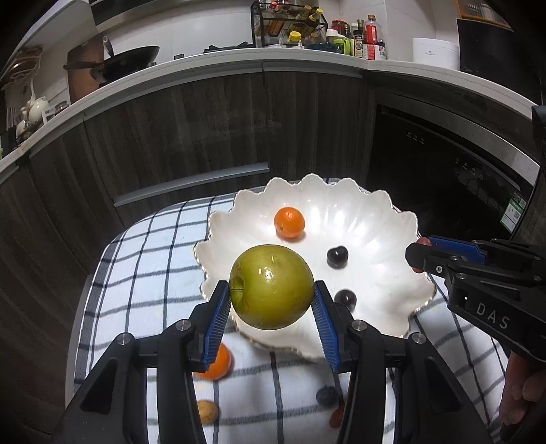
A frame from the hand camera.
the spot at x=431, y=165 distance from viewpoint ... 44.4 centimetres
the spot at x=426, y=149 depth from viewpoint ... 44.2 centimetres
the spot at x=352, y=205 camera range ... 31.9 centimetres
